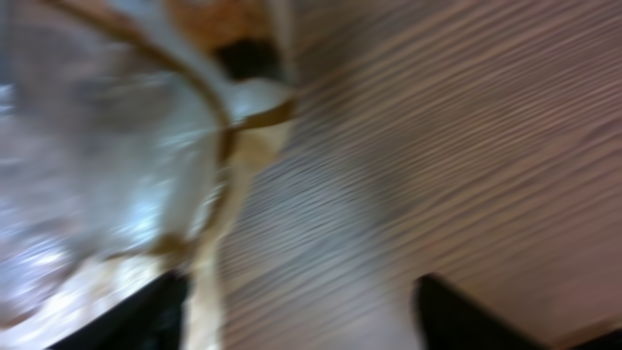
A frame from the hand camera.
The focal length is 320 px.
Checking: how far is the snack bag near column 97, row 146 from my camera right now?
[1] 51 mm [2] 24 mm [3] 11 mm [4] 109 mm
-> 4
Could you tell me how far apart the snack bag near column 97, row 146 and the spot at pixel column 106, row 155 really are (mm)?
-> 4 mm
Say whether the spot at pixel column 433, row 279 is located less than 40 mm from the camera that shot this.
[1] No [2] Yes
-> 1
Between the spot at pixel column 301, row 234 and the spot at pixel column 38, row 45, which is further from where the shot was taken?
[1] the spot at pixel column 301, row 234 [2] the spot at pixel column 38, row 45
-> 1
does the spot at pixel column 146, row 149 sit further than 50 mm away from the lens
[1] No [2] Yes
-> 2
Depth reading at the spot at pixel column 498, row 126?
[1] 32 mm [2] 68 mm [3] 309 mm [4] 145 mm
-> 4
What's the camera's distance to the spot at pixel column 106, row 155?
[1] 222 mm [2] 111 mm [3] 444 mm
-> 2
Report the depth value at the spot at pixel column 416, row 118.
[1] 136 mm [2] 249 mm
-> 1
